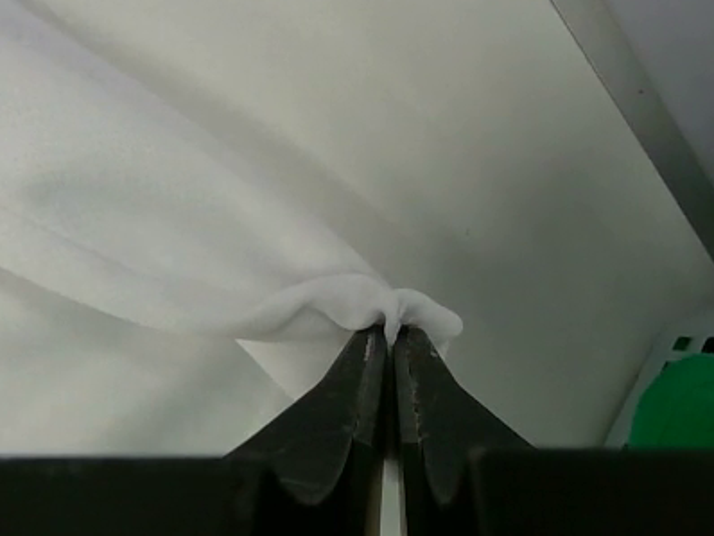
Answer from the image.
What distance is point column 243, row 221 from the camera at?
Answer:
roughly 14.9 cm
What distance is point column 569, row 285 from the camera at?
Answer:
roughly 23.7 cm
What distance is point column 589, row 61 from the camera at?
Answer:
roughly 23.4 cm
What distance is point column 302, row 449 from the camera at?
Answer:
roughly 8.3 cm
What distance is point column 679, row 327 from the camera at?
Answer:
roughly 24.2 cm
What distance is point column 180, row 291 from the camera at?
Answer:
roughly 14.8 cm
